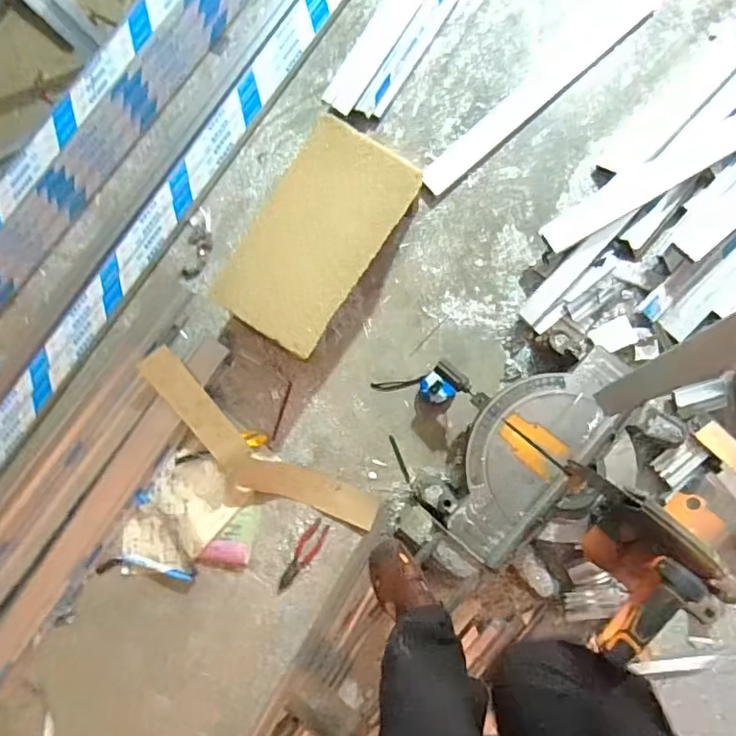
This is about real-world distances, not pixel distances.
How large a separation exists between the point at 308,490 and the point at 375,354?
0.344 meters

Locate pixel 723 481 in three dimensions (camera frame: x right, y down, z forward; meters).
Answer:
(0.735, 0.235, 1.135)

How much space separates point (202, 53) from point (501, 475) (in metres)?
1.214

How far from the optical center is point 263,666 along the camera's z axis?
1.204 metres

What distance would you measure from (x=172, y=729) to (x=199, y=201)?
3.952 feet

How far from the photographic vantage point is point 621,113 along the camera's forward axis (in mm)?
1314

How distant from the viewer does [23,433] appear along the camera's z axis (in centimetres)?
126.7

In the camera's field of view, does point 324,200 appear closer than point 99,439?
Yes

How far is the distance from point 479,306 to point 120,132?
94.1 cm

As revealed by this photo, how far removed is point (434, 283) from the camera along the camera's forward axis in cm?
128.3

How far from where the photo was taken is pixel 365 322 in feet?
4.216

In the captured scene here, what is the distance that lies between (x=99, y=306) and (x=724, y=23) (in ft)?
5.287

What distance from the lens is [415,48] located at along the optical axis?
1.308m

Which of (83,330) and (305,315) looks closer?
(305,315)

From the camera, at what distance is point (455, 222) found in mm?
1293

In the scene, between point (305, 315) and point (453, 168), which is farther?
point (453, 168)

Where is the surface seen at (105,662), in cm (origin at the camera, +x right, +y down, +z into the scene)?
(-58.3, 65.4, 122.1)

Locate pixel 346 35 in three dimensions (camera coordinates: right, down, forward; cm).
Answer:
(-5.3, -81.6, 134.8)

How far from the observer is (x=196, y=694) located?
1207mm

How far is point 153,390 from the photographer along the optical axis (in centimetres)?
122.6

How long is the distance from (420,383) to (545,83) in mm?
777
